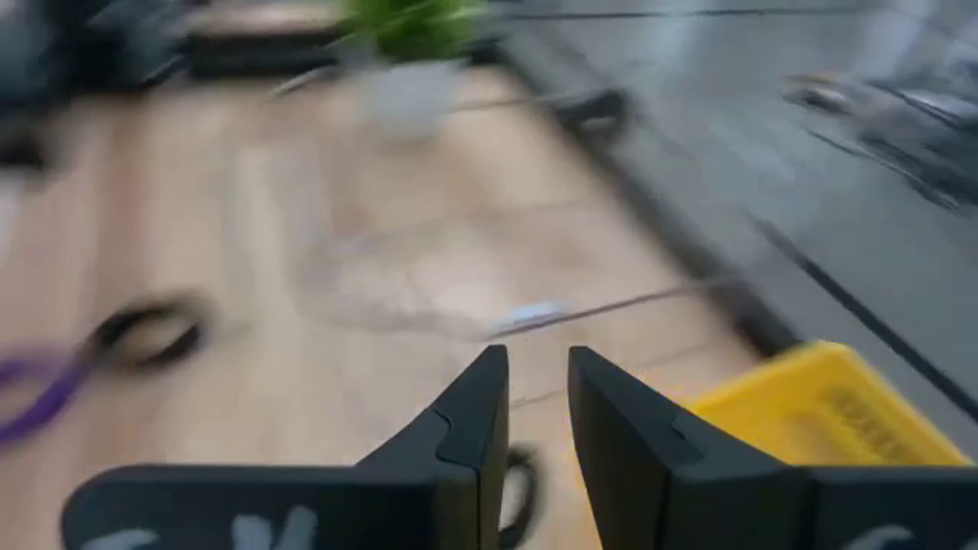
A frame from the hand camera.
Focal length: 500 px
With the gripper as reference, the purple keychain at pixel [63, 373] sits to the left.
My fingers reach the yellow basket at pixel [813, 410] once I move 15 centimeters right, 10 centimeters down and 12 centimeters forward.
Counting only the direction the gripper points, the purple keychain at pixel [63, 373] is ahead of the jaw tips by 11 centimeters.
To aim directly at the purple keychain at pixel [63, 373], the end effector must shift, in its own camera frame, down.
